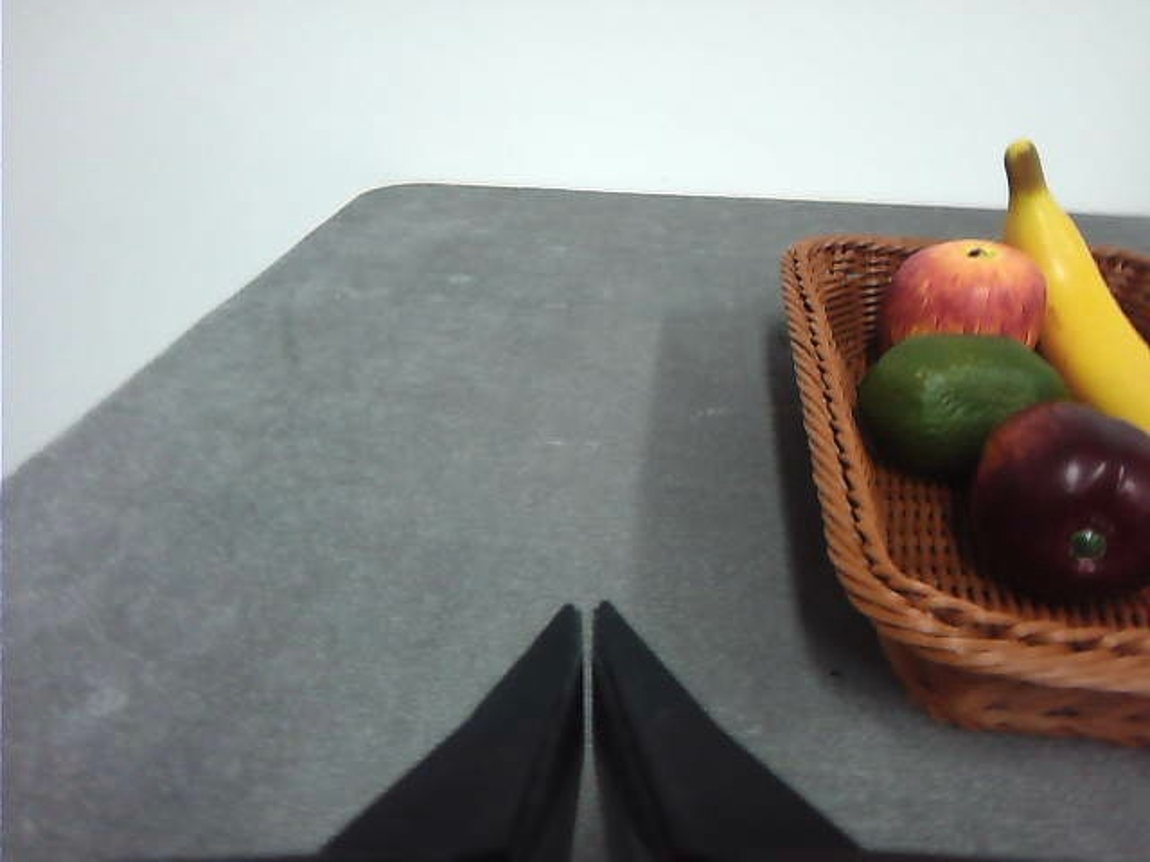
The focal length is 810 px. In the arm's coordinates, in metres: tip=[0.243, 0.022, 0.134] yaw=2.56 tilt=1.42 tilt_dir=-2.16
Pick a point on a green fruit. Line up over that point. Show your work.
Green fruit: pixel (958, 399)
Going straight down, the gripper lands: below the picture
Offset right in the picture ≈ 0.140 m
Offset up in the picture ≈ 0.183 m
Picture right, in the arm's axes = (cos(yaw), sin(yaw)) = (cos(2.56), sin(2.56)) = (-0.836, 0.549)
Picture up, in the arm's axes = (-sin(yaw), cos(yaw)) = (-0.549, -0.836)
Move = offset right · picture right + offset up · picture up = 0.140 · (-0.836, 0.549) + 0.183 · (-0.549, -0.836) = (-0.218, -0.076) m
Target = tip + move = (0.243, 0.022) + (-0.218, -0.076) = (0.025, -0.054) m
Length of the move = √((-0.218)² + (-0.076)²) = 0.231 m
Already lined up (within 0.02 m)? 0.231 ≥ 0.02, so no
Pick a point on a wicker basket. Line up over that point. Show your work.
Wicker basket: pixel (847, 521)
Going straight down, the gripper lands: below the picture
Offset right in the picture ≈ 0.075 m
Offset up in the picture ≈ 0.101 m
Picture right, in the arm's axes = (cos(yaw), sin(yaw)) = (cos(2.56), sin(2.56)) = (-0.836, 0.549)
Picture up, in the arm's axes = (-sin(yaw), cos(yaw)) = (-0.549, -0.836)
Move = offset right · picture right + offset up · picture up = 0.075 · (-0.836, 0.549) + 0.101 · (-0.549, -0.836) = (-0.118, -0.043) m
Target = tip + move = (0.243, 0.022) + (-0.118, -0.043) = (0.125, -0.021) m
Length of the move = √((-0.118)² + (-0.043)²) = 0.126 m
Already lined up (within 0.02 m)? 0.126 ≥ 0.02, so no
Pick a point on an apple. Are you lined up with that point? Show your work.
Apple: pixel (965, 291)
Going straight down, the gripper lands: below the picture
Offset right in the picture ≈ 0.164 m
Offset up in the picture ≈ 0.246 m
Picture right, in the arm's axes = (cos(yaw), sin(yaw)) = (cos(2.56), sin(2.56)) = (-0.836, 0.549)
Picture up, in the arm's axes = (-sin(yaw), cos(yaw)) = (-0.549, -0.836)
Move = offset right · picture right + offset up · picture up = 0.164 · (-0.836, 0.549) + 0.246 · (-0.549, -0.836) = (-0.272, -0.116) m
Target = tip + move = (0.243, 0.022) + (-0.272, -0.116) = (-0.029, -0.094) m
Length of the move = √((-0.272)² + (-0.116)²) = 0.296 m
Lined up (within 0.02 m)? 0.296 ≥ 0.02, so no
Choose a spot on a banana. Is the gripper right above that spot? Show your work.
Banana: pixel (1084, 306)
Going straight down, the gripper lands: below the picture
Offset right in the picture ≈ 0.221 m
Offset up in the picture ≈ 0.253 m
Picture right, in the arm's axes = (cos(yaw), sin(yaw)) = (cos(2.56), sin(2.56)) = (-0.836, 0.549)
Picture up, in the arm's axes = (-sin(yaw), cos(yaw)) = (-0.549, -0.836)
Move = offset right · picture right + offset up · picture up = 0.221 · (-0.836, 0.549) + 0.253 · (-0.549, -0.836) = (-0.324, -0.090) m
Target = tip + move = (0.243, 0.022) + (-0.324, -0.090) = (-0.081, -0.068) m
Length of the move = √((-0.324)² + (-0.090)²) = 0.336 m
Lined up (within 0.02 m)? 0.336 ≥ 0.02, so no
